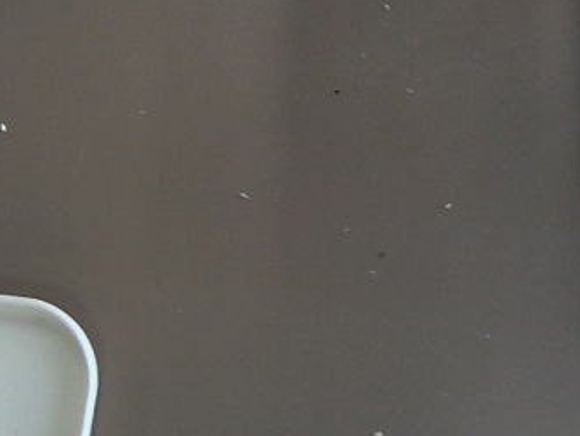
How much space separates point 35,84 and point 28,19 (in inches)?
1.24

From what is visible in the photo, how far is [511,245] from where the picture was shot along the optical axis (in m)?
0.328

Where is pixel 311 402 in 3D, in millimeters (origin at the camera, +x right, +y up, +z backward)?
(9, -74, -328)

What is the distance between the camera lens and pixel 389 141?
340mm

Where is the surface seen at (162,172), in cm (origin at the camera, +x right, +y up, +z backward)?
(-5.5, 2.0, -34.8)

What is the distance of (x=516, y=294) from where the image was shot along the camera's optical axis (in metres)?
0.326

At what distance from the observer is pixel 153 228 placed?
0.345 m

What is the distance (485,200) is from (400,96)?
5.7cm

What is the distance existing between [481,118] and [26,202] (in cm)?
20.0

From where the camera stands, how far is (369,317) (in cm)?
33.0

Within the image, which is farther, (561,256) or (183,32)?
(183,32)

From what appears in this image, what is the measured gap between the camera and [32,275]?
347mm

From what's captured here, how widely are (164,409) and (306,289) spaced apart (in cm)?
7.6

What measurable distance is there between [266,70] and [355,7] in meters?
0.048

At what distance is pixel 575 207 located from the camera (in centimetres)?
32.8

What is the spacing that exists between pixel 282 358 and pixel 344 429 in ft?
0.123

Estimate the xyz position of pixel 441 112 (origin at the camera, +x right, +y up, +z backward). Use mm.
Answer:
(64, 45, -340)

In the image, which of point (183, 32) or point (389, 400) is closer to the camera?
point (389, 400)

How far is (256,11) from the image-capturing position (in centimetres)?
35.5

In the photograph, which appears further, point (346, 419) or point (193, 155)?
point (193, 155)

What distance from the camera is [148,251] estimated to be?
343mm
